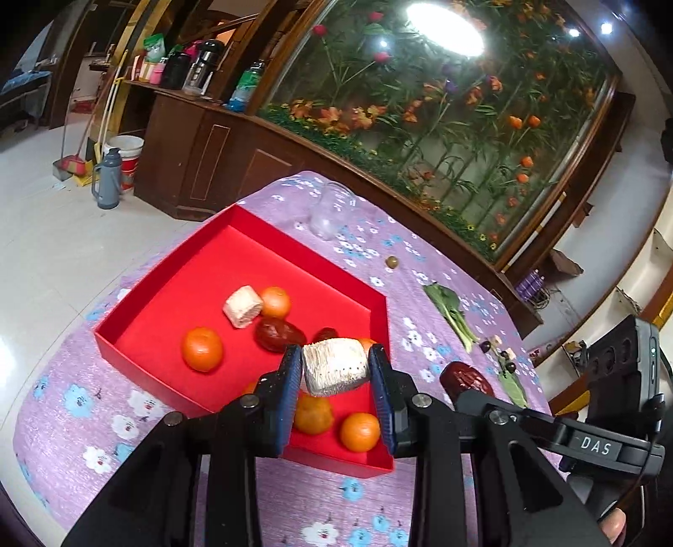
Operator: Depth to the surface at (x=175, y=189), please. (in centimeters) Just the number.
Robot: 125.0
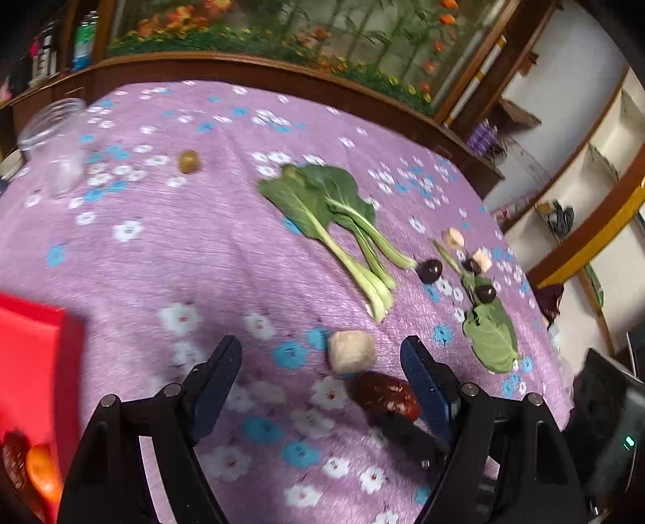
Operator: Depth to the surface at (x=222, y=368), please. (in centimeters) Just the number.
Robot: 9.0
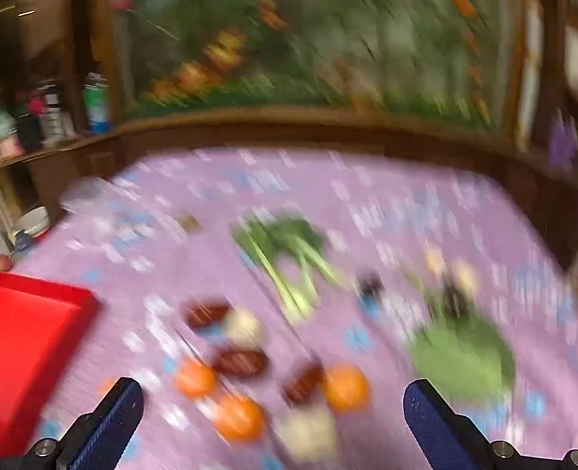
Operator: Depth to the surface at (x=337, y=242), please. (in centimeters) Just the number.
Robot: 41.7
